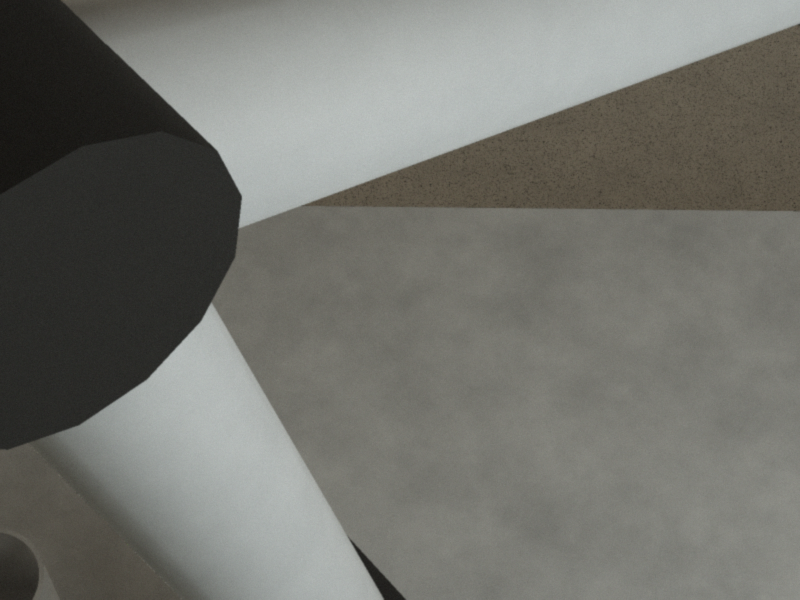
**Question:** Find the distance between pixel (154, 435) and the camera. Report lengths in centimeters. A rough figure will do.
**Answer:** About 49cm.

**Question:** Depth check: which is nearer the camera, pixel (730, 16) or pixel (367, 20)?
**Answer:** Pixel (367, 20).

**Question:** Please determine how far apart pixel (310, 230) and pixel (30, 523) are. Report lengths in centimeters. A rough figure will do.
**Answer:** About 33cm.

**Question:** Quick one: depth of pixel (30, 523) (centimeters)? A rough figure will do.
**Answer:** About 107cm.

